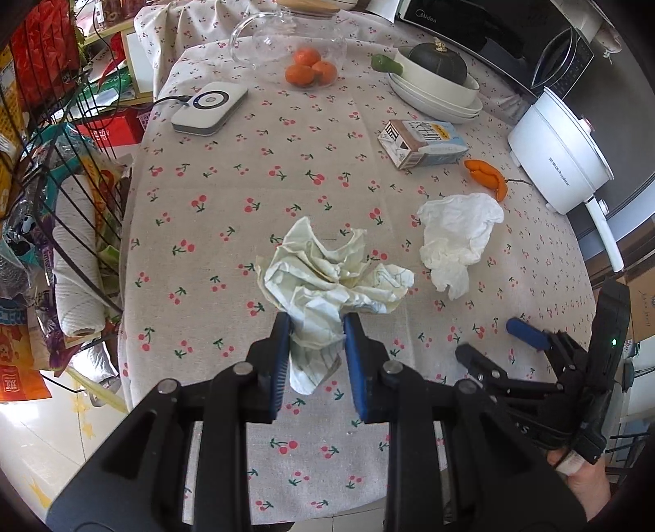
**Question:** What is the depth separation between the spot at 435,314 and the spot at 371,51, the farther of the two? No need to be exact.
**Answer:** 134 mm

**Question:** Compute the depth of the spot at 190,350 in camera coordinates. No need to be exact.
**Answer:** 144 mm

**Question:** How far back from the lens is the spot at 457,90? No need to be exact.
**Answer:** 257 mm

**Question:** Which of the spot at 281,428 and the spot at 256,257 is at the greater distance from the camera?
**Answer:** The spot at 256,257

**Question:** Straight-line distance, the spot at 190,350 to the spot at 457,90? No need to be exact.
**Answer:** 427 mm

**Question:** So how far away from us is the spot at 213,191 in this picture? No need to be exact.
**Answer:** 194 mm

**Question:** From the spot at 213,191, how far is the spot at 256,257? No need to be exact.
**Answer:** 71 mm

